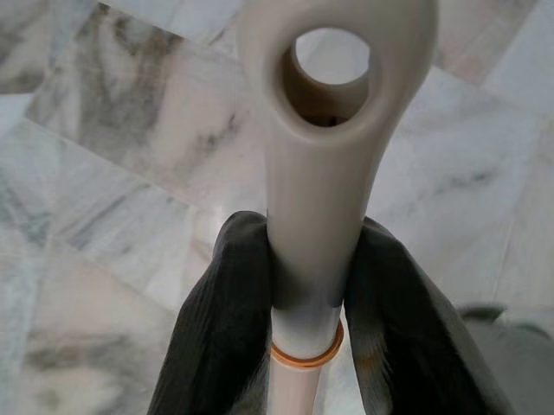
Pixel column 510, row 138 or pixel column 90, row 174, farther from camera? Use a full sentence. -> For pixel column 510, row 138 versus pixel column 90, row 174, the deeper object is pixel column 90, row 174.
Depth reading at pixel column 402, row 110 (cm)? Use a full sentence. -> The distance between the lens and pixel column 402, row 110 is 6.2 cm.
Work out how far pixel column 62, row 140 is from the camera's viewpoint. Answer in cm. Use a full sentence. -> The image puts pixel column 62, row 140 at a depth of 81.2 cm.
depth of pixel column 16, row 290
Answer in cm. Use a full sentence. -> In camera coordinates, pixel column 16, row 290 has a depth of 78.7 cm.
